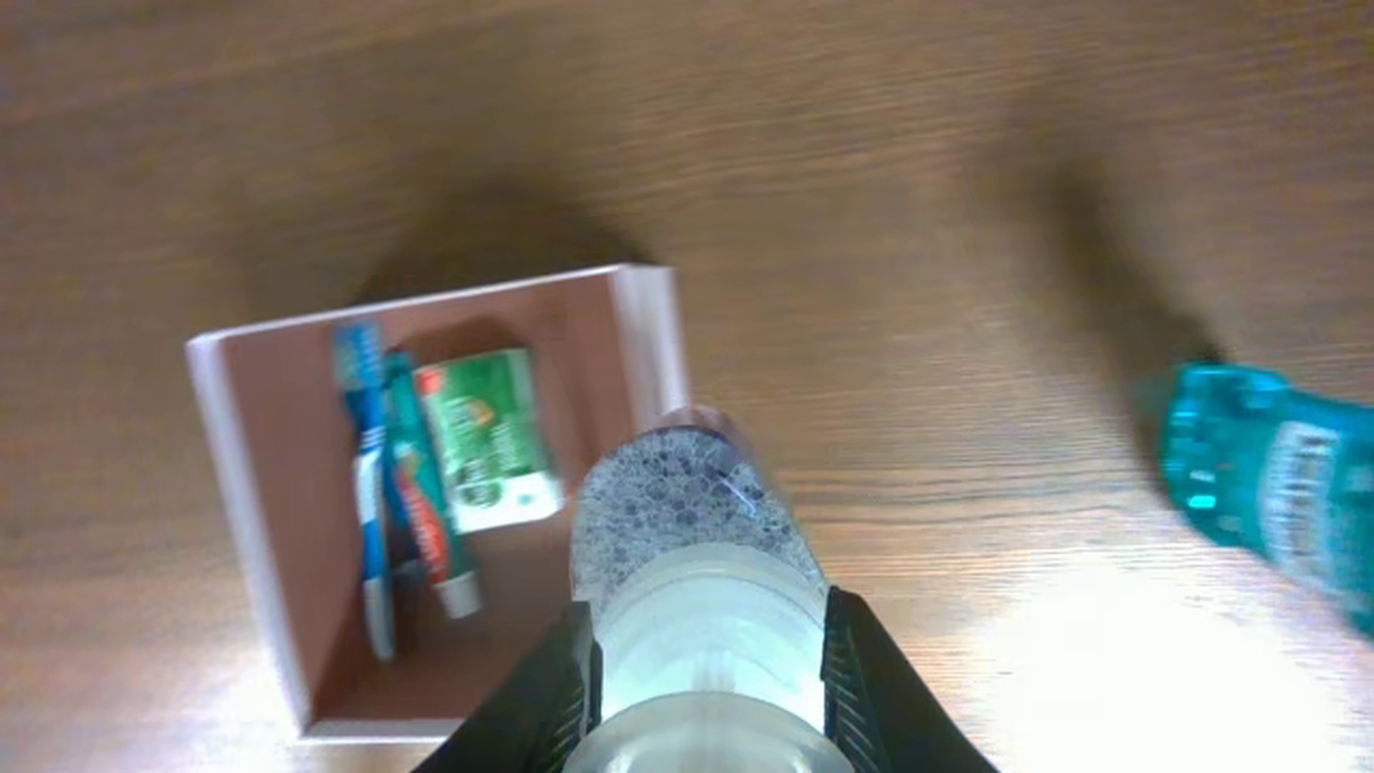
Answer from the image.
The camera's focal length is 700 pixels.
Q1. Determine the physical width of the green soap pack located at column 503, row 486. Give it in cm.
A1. I'd estimate 5.3 cm.

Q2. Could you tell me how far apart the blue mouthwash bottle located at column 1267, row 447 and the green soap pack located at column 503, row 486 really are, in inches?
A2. 12.6 in

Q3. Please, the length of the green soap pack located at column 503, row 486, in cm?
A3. That's around 8.5 cm.

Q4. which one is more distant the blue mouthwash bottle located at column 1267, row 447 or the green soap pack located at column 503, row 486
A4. My answer is the green soap pack.

